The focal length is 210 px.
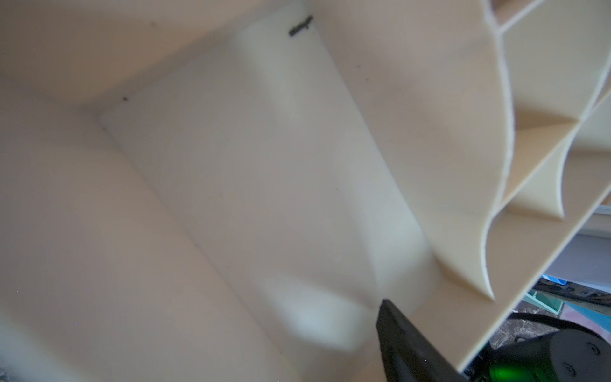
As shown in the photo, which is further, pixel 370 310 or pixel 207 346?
pixel 370 310

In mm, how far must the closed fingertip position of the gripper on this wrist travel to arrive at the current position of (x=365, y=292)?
32

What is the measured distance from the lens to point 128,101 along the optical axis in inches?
2.68

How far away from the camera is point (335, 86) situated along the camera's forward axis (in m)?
0.09

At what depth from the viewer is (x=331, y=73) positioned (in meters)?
0.09

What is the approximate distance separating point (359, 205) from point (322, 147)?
29mm

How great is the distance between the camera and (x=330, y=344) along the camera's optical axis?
9.6 centimetres

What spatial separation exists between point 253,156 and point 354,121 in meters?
0.04

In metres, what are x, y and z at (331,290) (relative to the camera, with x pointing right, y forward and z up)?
(0.015, 0.094, -0.041)

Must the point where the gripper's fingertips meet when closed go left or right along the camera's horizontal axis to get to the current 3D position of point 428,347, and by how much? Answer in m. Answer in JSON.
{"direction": "right", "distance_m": 0.041}

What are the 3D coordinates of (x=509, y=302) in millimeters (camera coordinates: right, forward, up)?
(93, 94, -46)

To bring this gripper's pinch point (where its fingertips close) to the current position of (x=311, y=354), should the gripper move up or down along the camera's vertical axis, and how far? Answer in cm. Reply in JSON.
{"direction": "down", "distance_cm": 1.8}

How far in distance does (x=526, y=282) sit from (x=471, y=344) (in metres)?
0.04

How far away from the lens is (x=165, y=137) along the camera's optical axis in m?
0.07

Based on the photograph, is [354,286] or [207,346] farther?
[354,286]

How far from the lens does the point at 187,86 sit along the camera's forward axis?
72 mm

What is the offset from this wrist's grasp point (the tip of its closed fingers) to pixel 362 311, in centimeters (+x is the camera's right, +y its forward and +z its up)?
(3.0, 0.5, -0.3)

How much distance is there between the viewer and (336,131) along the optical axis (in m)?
0.09

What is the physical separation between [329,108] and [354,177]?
2.9 cm

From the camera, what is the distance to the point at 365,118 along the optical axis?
91mm

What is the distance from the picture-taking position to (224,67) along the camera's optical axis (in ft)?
0.24

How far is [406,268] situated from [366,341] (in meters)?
0.04

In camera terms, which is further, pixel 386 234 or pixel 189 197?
pixel 386 234

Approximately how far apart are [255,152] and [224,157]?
1.1 cm

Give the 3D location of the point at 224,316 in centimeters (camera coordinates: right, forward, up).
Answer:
(-2.7, 7.7, -4.3)
